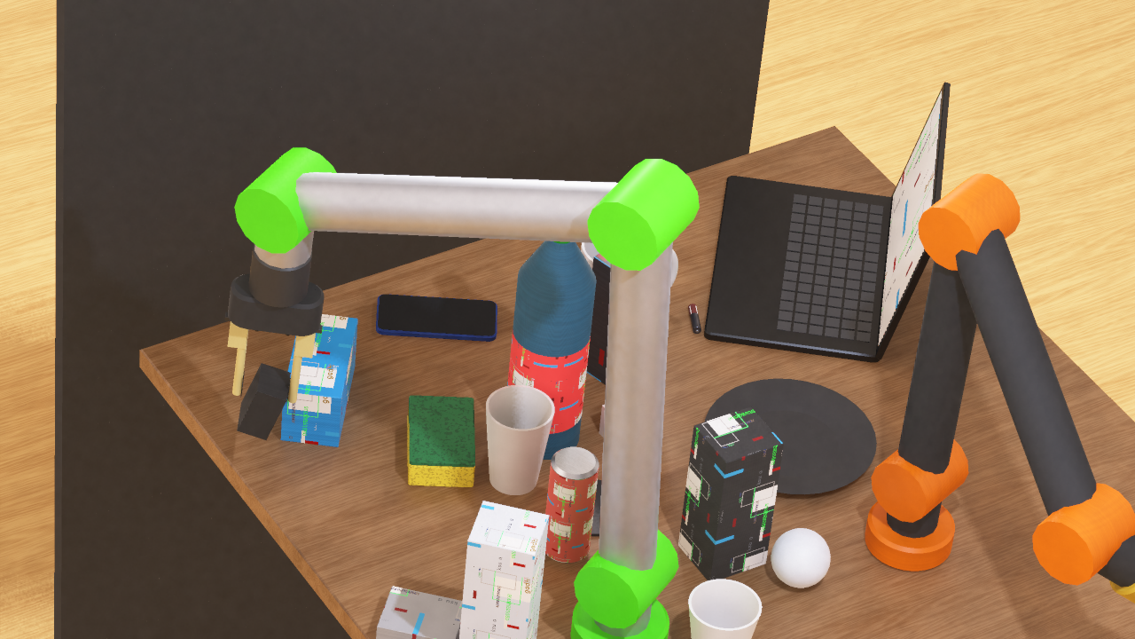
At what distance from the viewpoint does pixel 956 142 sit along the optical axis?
695.6 centimetres

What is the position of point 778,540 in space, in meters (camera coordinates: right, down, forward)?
(0.233, 0.245, 4.759)

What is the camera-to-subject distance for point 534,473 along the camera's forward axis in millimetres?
4844

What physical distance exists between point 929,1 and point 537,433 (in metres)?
2.629

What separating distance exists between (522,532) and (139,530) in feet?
3.550

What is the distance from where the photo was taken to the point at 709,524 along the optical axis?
15.525 ft

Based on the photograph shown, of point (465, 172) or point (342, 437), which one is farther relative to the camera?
point (465, 172)

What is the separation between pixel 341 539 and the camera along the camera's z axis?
4780 mm

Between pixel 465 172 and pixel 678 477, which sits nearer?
pixel 678 477

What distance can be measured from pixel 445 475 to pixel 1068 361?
79.3cm

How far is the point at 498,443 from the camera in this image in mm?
4806

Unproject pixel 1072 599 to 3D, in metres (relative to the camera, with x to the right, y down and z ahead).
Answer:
(0.565, 0.313, 4.800)

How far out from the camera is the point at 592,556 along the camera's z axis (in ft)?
15.149

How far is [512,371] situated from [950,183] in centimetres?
214.2

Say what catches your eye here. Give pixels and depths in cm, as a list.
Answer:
- box (323, 385): 486.1 cm
- plate (808, 431): 497.5 cm

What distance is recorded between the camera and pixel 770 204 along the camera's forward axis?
5.282 metres

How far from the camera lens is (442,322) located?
5066mm

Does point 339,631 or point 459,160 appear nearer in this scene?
point 459,160
